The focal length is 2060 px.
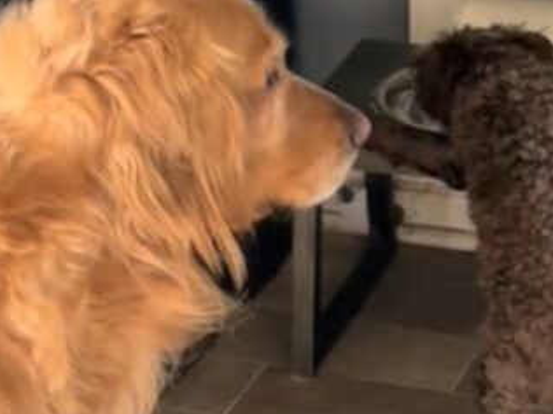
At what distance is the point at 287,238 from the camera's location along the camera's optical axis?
3.27 meters

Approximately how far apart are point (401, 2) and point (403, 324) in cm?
50

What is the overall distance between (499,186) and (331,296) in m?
0.65

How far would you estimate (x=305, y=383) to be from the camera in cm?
291

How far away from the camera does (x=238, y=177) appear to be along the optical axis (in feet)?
5.55

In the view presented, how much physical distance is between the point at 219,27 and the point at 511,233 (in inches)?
33.2

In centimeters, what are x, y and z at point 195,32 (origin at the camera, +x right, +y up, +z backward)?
(-7, 14, -167)

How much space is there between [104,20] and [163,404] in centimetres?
131

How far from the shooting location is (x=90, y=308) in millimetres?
1665

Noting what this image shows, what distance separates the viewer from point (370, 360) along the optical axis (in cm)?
296

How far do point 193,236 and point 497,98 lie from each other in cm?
98

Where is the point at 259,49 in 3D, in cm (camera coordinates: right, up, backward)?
(-1, 13, -171)

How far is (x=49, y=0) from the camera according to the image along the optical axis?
1668 millimetres

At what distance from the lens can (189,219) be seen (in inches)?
65.1

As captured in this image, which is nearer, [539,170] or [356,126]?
[356,126]

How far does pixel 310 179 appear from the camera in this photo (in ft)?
6.14

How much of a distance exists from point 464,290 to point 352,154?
1238mm

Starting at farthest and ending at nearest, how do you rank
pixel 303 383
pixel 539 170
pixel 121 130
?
pixel 303 383, pixel 539 170, pixel 121 130

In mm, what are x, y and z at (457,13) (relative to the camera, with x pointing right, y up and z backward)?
(272, 291, -3093)

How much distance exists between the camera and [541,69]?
2.58m

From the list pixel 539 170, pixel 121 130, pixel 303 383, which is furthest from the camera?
pixel 303 383

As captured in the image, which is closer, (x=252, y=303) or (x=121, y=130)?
(x=121, y=130)

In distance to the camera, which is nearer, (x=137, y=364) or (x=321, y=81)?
(x=137, y=364)
